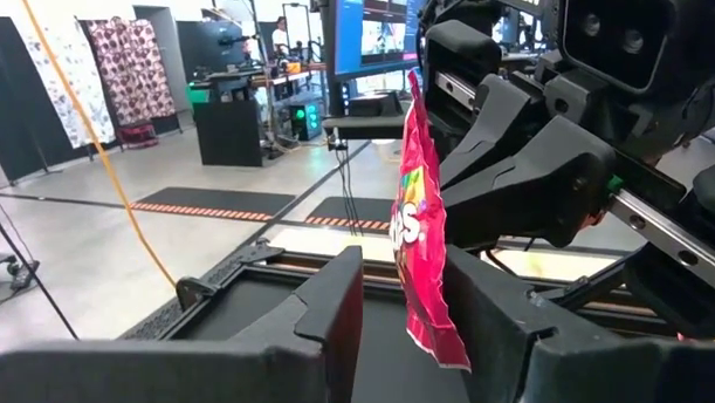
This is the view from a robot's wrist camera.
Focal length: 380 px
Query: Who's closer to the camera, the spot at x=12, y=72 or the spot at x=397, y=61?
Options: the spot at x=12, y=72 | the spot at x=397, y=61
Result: the spot at x=397, y=61
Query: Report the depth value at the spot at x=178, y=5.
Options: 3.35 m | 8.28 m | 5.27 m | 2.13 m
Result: 5.27 m
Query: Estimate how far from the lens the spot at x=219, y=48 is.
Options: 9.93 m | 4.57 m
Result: 4.57 m
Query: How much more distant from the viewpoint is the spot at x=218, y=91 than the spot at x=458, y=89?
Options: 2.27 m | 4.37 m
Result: 4.37 m
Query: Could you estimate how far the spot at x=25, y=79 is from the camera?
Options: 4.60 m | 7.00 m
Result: 4.60 m
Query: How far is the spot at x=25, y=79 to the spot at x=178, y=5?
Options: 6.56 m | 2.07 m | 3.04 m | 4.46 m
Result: 2.07 m
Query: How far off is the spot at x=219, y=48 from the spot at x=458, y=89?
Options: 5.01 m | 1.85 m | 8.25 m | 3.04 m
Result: 5.01 m
